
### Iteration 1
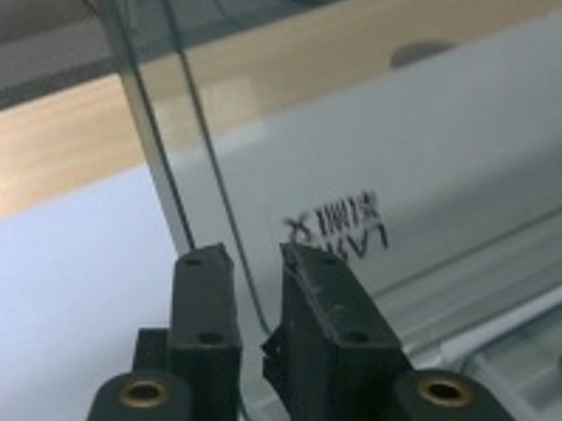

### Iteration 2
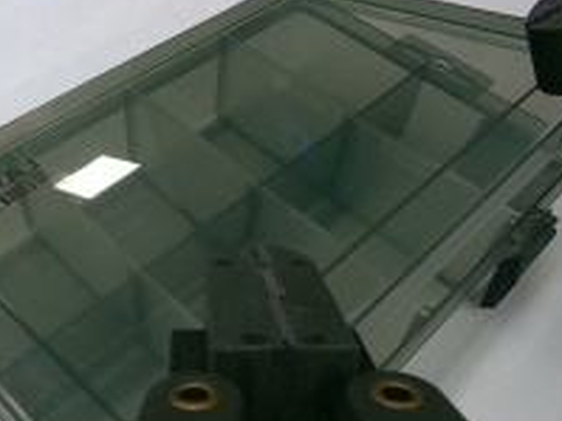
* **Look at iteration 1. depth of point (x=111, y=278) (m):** 0.201
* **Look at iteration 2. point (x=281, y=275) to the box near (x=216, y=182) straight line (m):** 0.111
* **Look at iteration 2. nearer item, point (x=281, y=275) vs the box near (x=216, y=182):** point (x=281, y=275)
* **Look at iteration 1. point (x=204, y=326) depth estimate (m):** 0.082
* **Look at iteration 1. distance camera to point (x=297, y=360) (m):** 0.092
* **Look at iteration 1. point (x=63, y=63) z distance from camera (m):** 1.535
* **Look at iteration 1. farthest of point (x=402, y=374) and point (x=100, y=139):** point (x=100, y=139)
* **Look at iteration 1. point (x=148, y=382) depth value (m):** 0.070
